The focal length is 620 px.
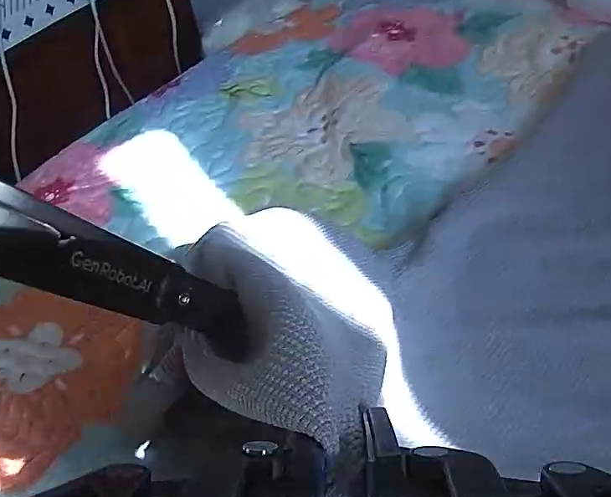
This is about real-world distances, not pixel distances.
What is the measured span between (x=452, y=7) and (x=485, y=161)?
12.46 inches

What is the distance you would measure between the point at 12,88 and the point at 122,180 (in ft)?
2.103

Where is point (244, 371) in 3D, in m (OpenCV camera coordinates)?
(-0.016, 0.032, 0.162)

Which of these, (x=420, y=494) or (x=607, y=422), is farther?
(x=607, y=422)

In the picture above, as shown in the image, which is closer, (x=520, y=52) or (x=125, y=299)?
(x=125, y=299)

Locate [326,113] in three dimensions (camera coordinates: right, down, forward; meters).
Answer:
(0.017, -0.115, 0.523)

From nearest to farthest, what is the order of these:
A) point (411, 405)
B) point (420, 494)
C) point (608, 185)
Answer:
1. point (420, 494)
2. point (411, 405)
3. point (608, 185)

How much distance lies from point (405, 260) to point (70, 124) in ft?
3.060

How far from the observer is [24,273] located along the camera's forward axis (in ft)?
0.463

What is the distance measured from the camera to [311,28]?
698 mm

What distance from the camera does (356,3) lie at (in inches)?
28.96

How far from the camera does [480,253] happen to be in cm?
36.6

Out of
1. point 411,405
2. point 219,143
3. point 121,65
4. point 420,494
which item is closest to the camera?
point 420,494

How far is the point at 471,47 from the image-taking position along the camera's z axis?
0.593m

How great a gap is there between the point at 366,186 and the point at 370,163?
23 mm

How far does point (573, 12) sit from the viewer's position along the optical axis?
620 millimetres

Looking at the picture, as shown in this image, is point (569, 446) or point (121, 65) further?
point (121, 65)

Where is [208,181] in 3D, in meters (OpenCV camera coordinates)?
(-0.075, -0.052, 0.477)

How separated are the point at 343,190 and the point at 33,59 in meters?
0.810

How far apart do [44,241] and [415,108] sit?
0.425m

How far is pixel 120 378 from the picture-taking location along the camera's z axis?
32.7cm

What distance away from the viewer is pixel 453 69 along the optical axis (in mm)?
567

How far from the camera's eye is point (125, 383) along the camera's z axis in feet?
1.059
